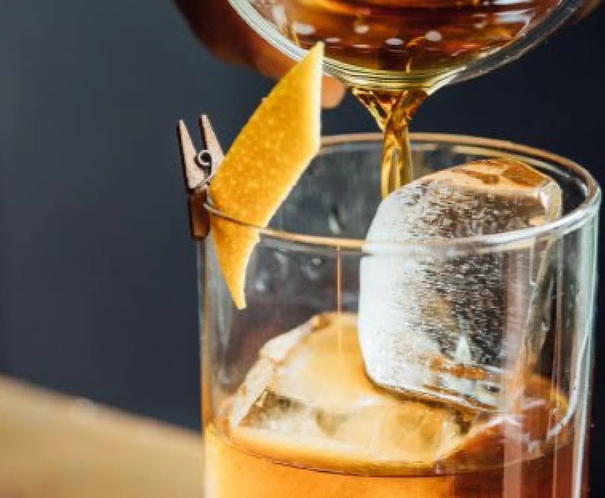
A string stretched from the curled citrus peel at pixel 265,167 to the large clear ice cube at pixel 458,287 would measure 5 cm.
Looking through the camera, the surface at 446,261 is about 39 cm away.
Measured from the camera, the curled citrus peel is 41 cm away.
Measured from the camera, the glass rim at pixel 443,244 is 39 cm away.
From the viewpoint of this photo, the large clear ice cube at pixel 458,287 is 39 cm away.
Straight-line distance, the glass rim at pixel 443,244 to the wooden clothespin at pixel 198,174: 6 cm.
The distance between the camera and the wooden clothespin comes out to 42 cm.
